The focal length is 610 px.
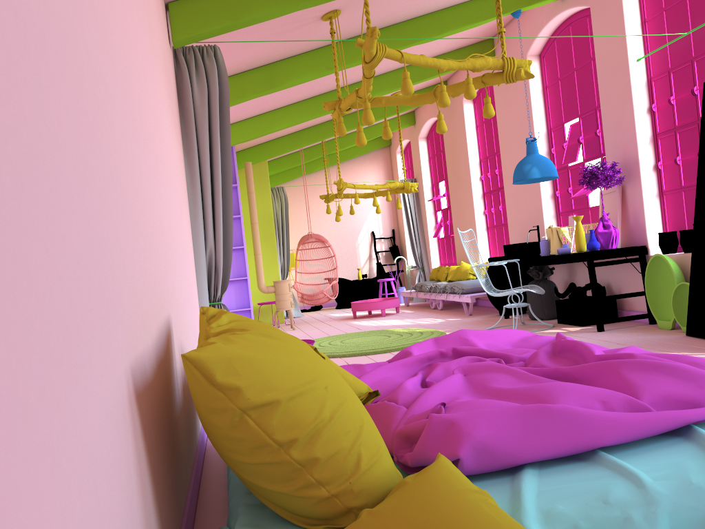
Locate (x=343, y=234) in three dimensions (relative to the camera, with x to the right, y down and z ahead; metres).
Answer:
(-0.21, -0.91, 15.06)

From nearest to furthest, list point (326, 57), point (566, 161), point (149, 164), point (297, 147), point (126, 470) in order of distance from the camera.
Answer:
1. point (126, 470)
2. point (149, 164)
3. point (326, 57)
4. point (566, 161)
5. point (297, 147)

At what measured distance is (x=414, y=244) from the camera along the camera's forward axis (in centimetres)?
1338

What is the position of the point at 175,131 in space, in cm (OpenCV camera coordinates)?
(-115, -91, 397)

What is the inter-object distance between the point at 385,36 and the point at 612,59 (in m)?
2.45

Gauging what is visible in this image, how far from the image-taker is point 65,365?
0.91 m

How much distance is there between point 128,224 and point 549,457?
56.0 inches

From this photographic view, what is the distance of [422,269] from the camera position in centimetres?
1347

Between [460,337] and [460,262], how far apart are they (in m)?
8.25

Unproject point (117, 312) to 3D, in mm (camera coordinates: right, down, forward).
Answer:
(-521, 90, 1353)

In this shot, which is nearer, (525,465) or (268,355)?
(268,355)

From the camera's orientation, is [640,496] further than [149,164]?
No

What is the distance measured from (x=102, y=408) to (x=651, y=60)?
22.0 feet

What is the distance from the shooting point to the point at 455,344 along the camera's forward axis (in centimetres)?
333

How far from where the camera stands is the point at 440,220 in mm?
13069

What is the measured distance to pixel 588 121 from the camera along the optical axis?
7435mm

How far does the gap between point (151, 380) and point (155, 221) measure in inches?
29.2

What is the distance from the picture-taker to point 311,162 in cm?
1476

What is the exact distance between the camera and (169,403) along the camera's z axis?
2.09 meters

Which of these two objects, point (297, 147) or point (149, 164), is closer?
point (149, 164)

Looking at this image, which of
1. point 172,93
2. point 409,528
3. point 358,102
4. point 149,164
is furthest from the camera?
point 358,102

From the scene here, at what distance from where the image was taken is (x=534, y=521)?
5.31 ft

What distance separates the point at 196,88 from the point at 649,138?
4585 mm
